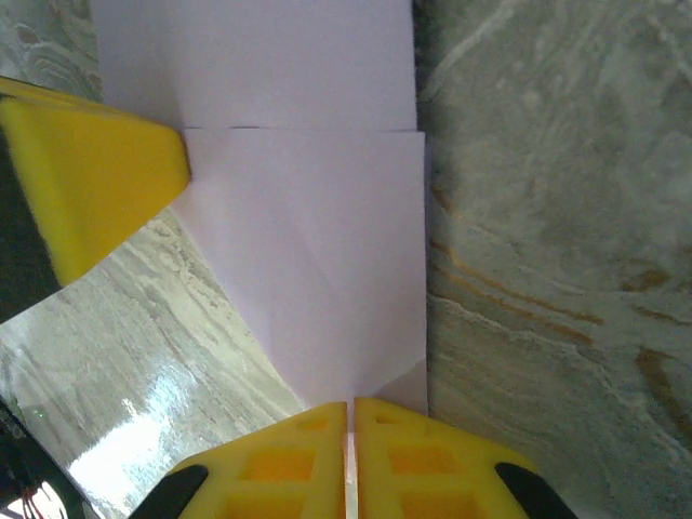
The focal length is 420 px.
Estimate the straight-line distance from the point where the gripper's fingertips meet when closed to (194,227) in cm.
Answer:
6.5

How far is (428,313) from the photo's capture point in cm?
7.8

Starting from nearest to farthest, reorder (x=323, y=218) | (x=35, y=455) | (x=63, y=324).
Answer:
(x=323, y=218) < (x=63, y=324) < (x=35, y=455)

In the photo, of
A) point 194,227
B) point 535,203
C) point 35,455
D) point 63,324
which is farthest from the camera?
point 35,455

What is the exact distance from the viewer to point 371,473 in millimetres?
62

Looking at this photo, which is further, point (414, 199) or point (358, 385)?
point (358, 385)

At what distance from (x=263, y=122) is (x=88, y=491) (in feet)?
0.976

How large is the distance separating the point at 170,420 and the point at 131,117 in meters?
0.118

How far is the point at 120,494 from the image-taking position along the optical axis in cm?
23.0

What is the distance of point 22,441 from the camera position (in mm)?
322

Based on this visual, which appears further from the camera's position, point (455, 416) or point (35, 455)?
point (35, 455)

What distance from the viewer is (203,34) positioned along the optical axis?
9.0cm

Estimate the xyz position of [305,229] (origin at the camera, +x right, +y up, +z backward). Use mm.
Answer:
(-9, 6, -89)

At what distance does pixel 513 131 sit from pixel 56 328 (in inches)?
9.06

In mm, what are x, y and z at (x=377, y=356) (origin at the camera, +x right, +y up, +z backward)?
(6, -20, -88)

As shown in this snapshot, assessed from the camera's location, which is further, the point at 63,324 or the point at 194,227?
the point at 63,324

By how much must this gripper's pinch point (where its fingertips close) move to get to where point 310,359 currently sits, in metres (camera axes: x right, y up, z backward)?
(-0.010, 0.012, -0.007)

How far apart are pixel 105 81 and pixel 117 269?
0.064 m

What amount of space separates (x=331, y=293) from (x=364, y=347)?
0.013 meters

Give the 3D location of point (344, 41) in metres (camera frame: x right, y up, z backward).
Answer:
(-0.001, 0.037, -0.071)

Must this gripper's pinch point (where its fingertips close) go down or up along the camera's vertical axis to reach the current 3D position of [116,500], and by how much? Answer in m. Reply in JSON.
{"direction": "down", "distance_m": 0.101}

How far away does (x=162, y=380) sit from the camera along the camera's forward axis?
0.154 m

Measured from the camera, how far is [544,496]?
0.180ft

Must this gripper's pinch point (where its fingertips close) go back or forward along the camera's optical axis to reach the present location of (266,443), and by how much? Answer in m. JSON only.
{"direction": "back", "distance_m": 0.022}

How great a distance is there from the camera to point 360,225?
0.265 feet

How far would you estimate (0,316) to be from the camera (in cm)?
7.9
